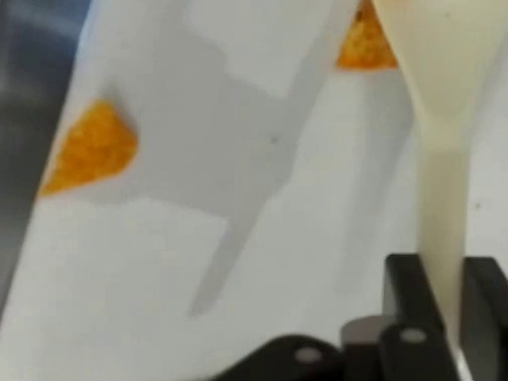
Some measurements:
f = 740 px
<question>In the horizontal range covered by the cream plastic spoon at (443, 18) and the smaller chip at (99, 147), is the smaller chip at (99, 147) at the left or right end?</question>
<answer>left</answer>
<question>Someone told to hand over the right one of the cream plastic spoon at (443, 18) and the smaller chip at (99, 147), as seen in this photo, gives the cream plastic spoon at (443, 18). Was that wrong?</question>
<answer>no</answer>
